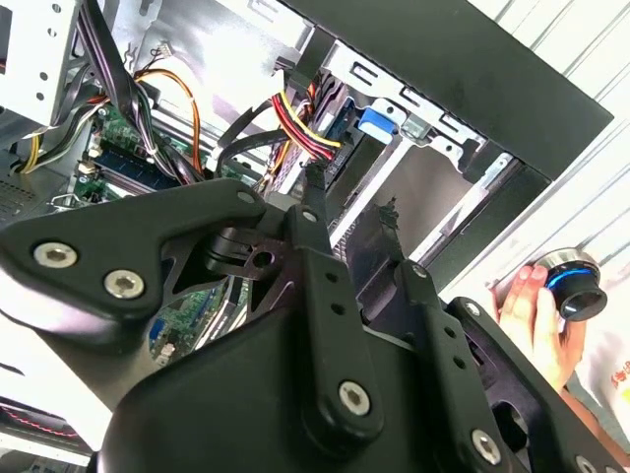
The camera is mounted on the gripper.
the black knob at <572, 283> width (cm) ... 5
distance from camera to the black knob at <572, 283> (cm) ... 40
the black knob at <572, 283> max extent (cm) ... 8
